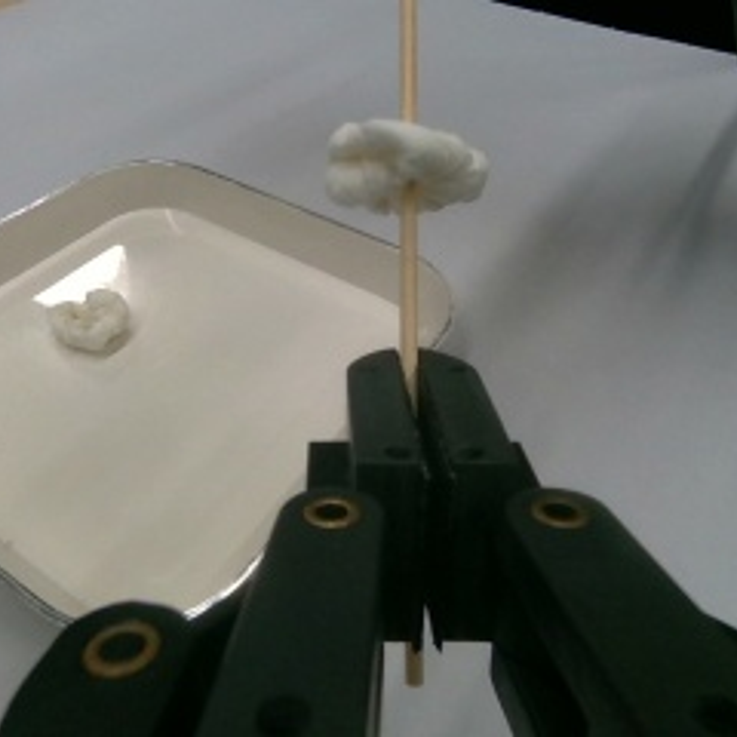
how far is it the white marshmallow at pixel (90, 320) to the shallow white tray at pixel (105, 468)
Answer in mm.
50 mm
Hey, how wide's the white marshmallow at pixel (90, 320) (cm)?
The white marshmallow at pixel (90, 320): about 2.2 cm.
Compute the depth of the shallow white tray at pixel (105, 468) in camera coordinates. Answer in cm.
I'd say 18.0 cm.
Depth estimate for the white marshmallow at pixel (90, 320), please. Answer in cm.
About 20.5 cm from the camera.
